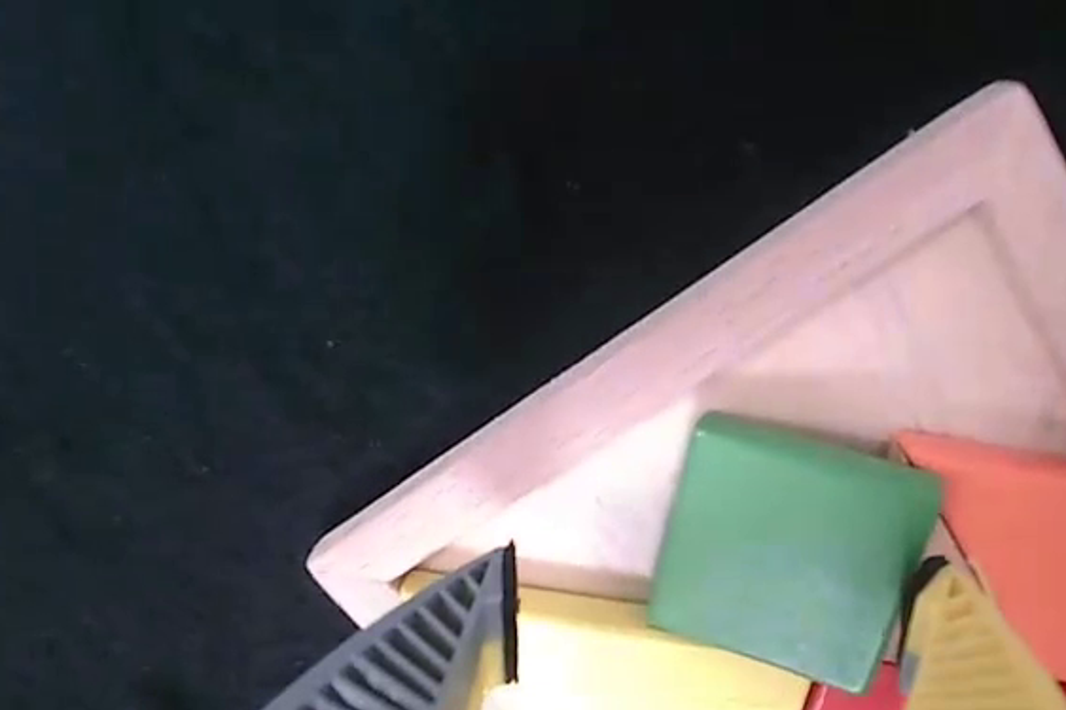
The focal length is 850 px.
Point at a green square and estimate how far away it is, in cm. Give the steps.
Position in the image: (798, 534)
Edges: (670, 513), (902, 586)
Span in pixels = √((902 - 670)² + (586 - 513)²) = 243 px
Physical span ≈ 3.7 cm
Distance from the camera = focal length · physical span / span in pixels = 850 · 3.7 / 243 = 12.9 cm
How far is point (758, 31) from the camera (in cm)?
11.9
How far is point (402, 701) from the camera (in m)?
0.095
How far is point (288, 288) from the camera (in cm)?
13.4
